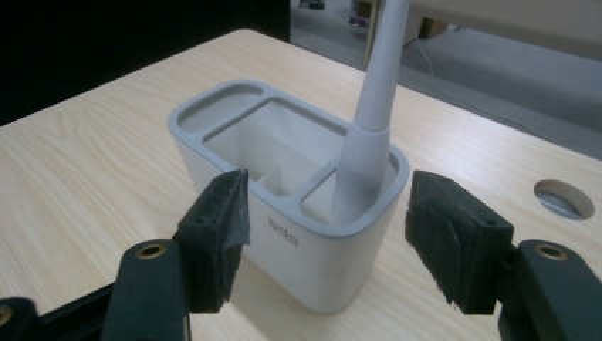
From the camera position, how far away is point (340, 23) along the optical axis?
2194 mm

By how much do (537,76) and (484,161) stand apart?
1868mm

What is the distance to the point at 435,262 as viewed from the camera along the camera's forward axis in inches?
3.31

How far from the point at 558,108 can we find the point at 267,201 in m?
1.890

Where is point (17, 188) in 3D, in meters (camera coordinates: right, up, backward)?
(-0.284, -0.018, -0.308)

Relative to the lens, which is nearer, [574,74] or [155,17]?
[155,17]

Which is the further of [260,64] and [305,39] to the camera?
[305,39]

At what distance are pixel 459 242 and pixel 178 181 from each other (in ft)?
0.948

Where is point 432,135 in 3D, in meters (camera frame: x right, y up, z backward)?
(0.155, 0.041, -0.361)

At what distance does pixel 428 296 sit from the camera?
232mm

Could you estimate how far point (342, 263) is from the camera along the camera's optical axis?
0.160 m

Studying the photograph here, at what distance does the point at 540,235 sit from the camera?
26.8cm

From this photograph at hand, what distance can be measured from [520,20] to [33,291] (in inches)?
64.24

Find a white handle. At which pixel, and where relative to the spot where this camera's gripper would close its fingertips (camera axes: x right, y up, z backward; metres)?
[369, 142], offset (0.021, 0.018, -0.021)

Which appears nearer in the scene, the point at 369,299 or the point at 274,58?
the point at 369,299

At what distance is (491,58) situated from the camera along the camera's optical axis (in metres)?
1.852

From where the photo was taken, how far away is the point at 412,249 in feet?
0.849

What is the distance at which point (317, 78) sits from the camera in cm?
45.0
